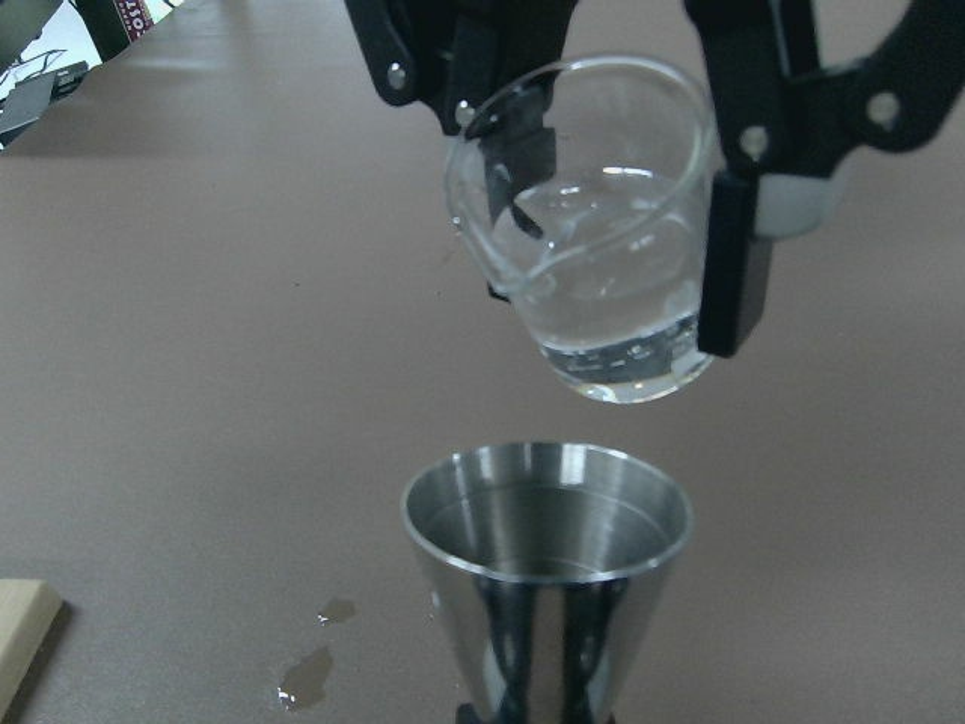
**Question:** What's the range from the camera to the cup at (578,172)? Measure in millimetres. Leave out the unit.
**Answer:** 139

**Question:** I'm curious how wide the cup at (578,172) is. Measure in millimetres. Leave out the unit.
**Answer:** 47

